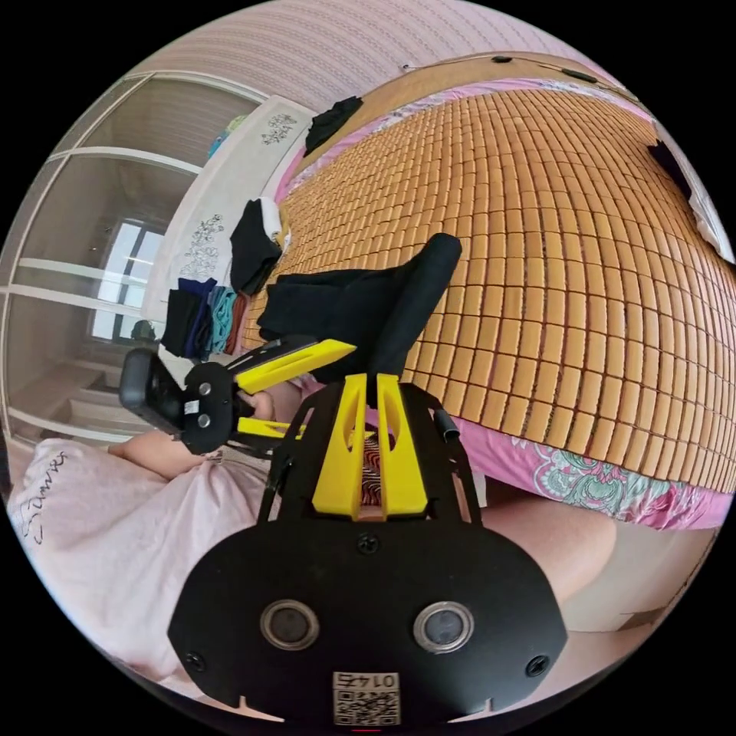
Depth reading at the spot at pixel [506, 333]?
23.2 centimetres
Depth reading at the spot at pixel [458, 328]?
27.9 centimetres
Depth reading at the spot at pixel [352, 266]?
43.8 centimetres
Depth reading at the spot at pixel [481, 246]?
25.9 centimetres
